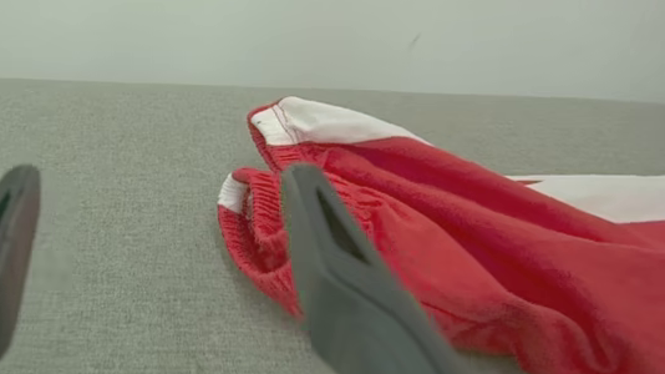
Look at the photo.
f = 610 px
**How far back from the lens is pixel (160, 338)? Tell me briefly.**
The camera sees pixel (160, 338) at a depth of 231 mm.

**How far back from the lens is pixel (485, 173)? Tell me briefly.**
The camera sees pixel (485, 173) at a depth of 291 mm.

**How far back from the lens is pixel (426, 246)? Tell me briefly.**
The camera sees pixel (426, 246) at a depth of 250 mm.

**How far back from the lens is pixel (138, 135)? Tell me briefly.**
The camera sees pixel (138, 135) at a depth of 355 mm.

**How far back from the lens is pixel (87, 359)? Tell me briefly.**
The camera sees pixel (87, 359) at a depth of 216 mm.

